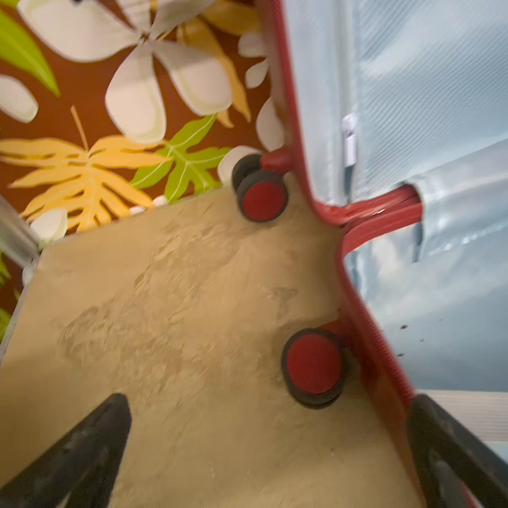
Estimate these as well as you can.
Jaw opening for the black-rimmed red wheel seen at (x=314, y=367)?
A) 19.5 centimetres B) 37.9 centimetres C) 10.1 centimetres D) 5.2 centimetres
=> D
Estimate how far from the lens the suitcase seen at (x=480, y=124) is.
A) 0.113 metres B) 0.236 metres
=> B
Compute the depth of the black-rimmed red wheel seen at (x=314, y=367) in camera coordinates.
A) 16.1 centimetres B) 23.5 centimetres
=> B
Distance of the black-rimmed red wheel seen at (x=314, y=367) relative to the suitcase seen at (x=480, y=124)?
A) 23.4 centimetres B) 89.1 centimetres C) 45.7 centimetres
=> A
